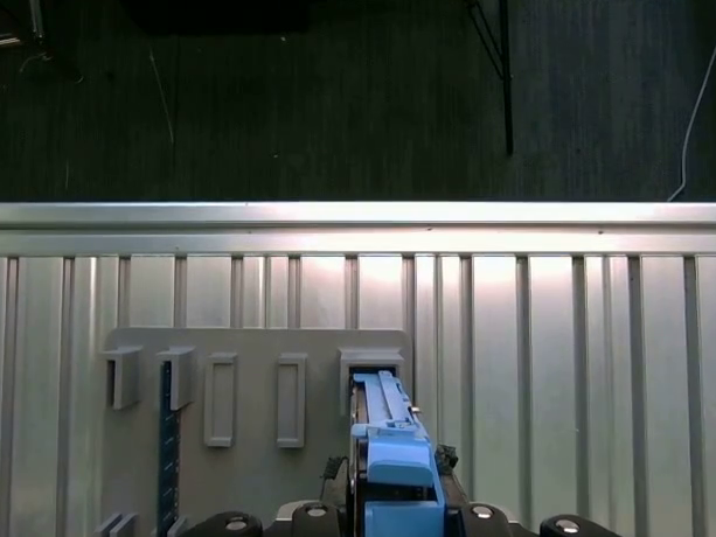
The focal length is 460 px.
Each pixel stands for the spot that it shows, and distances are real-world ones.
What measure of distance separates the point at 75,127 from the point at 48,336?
3.408ft

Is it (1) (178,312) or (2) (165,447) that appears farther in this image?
(1) (178,312)

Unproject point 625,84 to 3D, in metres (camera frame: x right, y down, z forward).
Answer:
(0.669, -0.460, 1.156)

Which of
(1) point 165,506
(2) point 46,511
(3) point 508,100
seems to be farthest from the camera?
(3) point 508,100

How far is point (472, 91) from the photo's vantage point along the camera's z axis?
1.141m

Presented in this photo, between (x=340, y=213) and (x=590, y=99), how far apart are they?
1.084 metres

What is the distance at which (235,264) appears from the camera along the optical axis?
32.0 cm

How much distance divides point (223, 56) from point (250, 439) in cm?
109.3

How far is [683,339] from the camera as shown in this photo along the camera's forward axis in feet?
1.050

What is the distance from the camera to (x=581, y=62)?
1.158m

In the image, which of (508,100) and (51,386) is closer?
(51,386)

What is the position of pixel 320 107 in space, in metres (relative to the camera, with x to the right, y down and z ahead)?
(-0.091, -0.393, 1.135)

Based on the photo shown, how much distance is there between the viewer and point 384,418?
0.577ft

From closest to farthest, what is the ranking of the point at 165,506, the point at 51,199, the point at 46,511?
the point at 165,506
the point at 46,511
the point at 51,199

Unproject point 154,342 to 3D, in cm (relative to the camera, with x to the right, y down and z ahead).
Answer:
(-13.7, 5.0, 30.8)

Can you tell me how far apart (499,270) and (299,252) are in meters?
0.139

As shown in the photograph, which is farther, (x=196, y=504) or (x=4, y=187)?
(x=4, y=187)

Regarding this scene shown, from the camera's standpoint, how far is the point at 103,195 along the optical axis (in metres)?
1.125

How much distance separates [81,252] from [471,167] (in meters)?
0.962

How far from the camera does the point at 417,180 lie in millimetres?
1121

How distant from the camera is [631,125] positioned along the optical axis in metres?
1.145

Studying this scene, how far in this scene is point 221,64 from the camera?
45.12 inches

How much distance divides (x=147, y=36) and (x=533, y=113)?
982 mm
